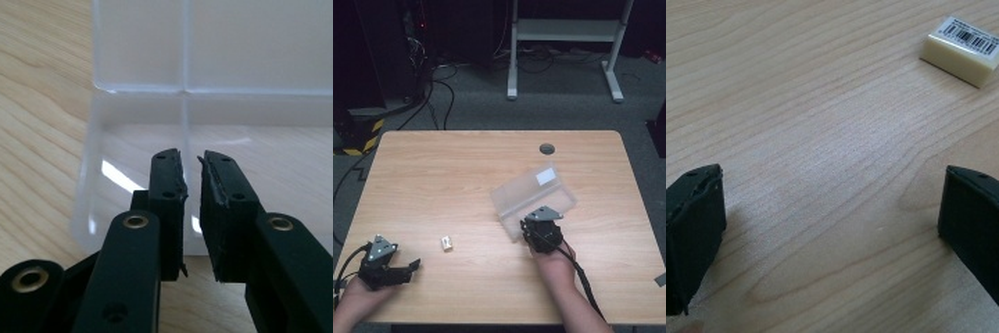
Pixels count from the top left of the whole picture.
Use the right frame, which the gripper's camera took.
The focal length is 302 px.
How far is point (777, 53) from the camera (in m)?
0.147
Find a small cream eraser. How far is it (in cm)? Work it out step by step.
Pixel: (965, 49)
Endpoints: (930, 33), (997, 67)
Size in pixels = √((997 − 930)² + (67 − 33)²) = 75 px
Actual size ≈ 3.2 cm
Depth = focal length × actual size / size in pixels = 302 × 3.2 / 75 = 12.9 cm
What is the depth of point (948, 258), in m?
0.100
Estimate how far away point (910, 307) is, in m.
0.093
